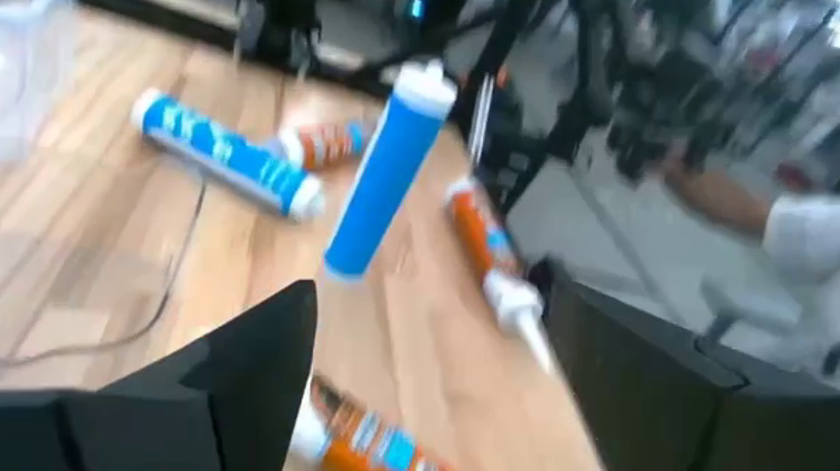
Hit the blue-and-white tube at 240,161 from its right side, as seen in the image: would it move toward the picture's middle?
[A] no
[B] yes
[A]
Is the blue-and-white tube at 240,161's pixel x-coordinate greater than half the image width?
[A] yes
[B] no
[B]
